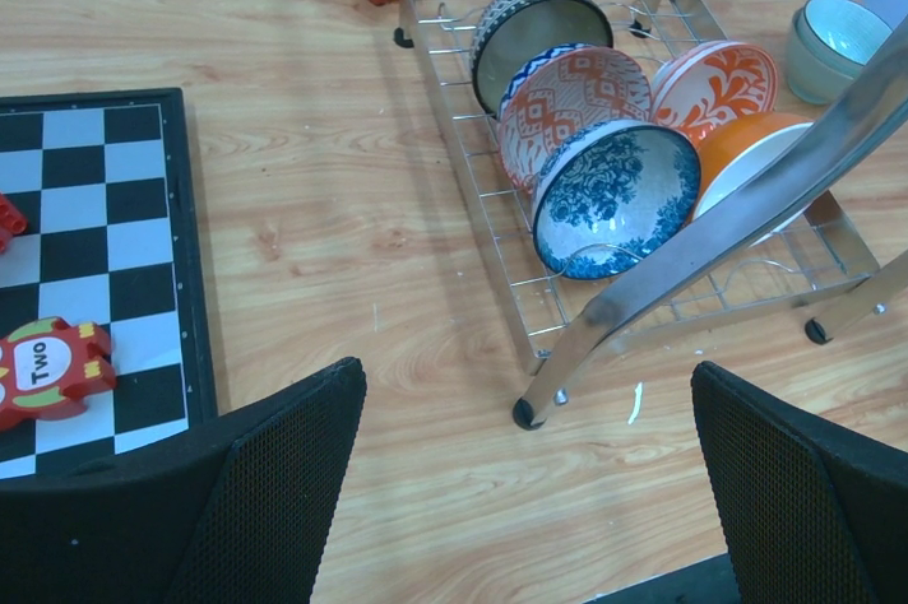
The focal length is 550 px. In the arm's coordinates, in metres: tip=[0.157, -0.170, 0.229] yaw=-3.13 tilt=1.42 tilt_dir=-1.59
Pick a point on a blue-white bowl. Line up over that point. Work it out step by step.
Blue-white bowl: pixel (617, 184)
Going straight down, the gripper lands at: (448, 516)
Error right in the image ~ 0.095 m
Error up in the image ~ 0.220 m
Image right, in the arm's axes = (cos(yaw), sin(yaw)) = (cos(-3.13), sin(-3.13)) = (-1.000, -0.012)
Image up, in the arm's axes = (-sin(yaw), cos(yaw)) = (0.012, -1.000)
Move = error right * image right + error up * image up = 0.095 * (-1.000, -0.012) + 0.220 * (0.012, -1.000) = (-0.092, -0.221) m
Target = tip + move = (0.157, -0.170) + (-0.092, -0.221) = (0.065, -0.391) m
Length of the move = sqrt((-0.092)**2 + (-0.221)**2) = 0.239 m
Already lined up (within 0.02 m)? 0.239 >= 0.02, so no
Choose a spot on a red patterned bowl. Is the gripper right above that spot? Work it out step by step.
Red patterned bowl: pixel (579, 87)
Going straight down, the gripper lands at: (448, 516)
Error right in the image ~ 0.054 m
Error up in the image ~ 0.261 m
Image right, in the arm's axes = (cos(yaw), sin(yaw)) = (cos(-3.13), sin(-3.13)) = (-1.000, -0.012)
Image up, in the arm's axes = (-sin(yaw), cos(yaw)) = (0.012, -1.000)
Move = error right * image right + error up * image up = 0.054 * (-1.000, -0.012) + 0.261 * (0.012, -1.000) = (-0.051, -0.262) m
Target = tip + move = (0.157, -0.170) + (-0.051, -0.262) = (0.106, -0.432) m
Length of the move = sqrt((-0.051)**2 + (-0.262)**2) = 0.267 m
Lined up (within 0.02 m)? 0.267 >= 0.02, so no
